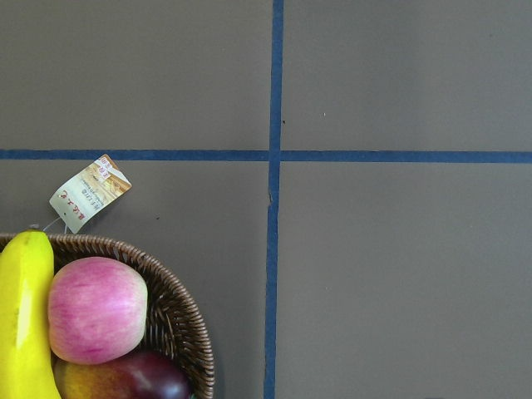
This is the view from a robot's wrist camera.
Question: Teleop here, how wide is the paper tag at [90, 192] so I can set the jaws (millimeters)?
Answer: 43 mm

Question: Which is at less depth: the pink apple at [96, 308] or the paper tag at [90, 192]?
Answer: the pink apple

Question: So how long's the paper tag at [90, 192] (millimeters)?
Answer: 72 mm

